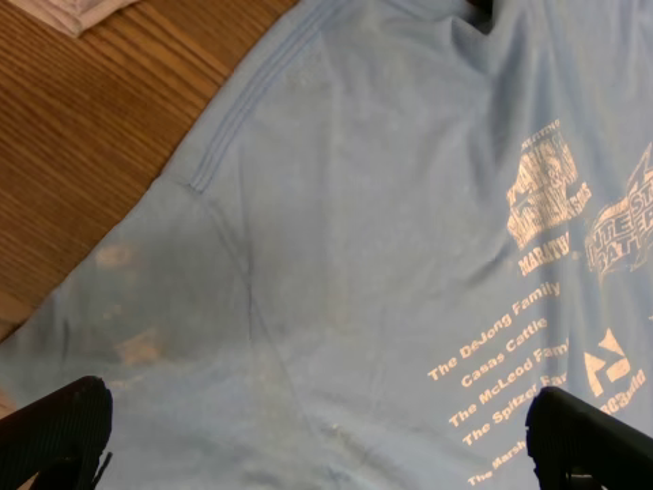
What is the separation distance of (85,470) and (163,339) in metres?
0.165

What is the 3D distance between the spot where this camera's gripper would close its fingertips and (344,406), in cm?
19.8

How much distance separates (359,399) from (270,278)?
10.0 cm

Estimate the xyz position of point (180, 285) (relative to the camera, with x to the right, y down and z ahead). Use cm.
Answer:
(-8.1, 2.2, 24.3)

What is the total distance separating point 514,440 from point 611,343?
0.104 meters

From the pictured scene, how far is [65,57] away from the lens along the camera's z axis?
21.2 centimetres

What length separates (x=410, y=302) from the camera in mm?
283

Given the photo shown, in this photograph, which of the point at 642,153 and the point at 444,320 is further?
the point at 642,153

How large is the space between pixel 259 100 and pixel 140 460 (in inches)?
8.46

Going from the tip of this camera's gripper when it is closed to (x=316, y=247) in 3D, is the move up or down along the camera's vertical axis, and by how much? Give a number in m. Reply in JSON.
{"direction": "up", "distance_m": 0.033}

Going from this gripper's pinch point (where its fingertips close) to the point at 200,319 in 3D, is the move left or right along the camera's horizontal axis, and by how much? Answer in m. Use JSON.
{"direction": "left", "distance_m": 0.069}

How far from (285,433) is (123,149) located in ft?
0.622

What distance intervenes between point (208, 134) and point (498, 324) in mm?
224

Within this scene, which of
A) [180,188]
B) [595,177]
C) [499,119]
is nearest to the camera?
[180,188]

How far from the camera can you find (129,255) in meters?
0.234

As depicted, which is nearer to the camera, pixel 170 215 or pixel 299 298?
pixel 170 215

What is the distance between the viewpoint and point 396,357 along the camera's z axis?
28.5 centimetres

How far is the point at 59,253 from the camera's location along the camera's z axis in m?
0.224

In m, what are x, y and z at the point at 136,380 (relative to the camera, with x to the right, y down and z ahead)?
(-0.106, 0.075, 0.244)

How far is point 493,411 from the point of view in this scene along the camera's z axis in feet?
1.019

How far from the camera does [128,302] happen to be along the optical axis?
23.7cm

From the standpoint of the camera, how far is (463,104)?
274 mm

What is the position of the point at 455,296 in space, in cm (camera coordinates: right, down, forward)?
(8.4, 3.4, 29.1)

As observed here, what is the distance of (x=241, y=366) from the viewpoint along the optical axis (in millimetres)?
259

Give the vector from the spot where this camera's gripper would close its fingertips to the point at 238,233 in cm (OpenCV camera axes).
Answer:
(-4.7, -4.0, 15.3)

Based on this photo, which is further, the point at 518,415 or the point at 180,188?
the point at 518,415

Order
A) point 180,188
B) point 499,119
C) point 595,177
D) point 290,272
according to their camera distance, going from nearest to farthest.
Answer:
1. point 180,188
2. point 290,272
3. point 499,119
4. point 595,177
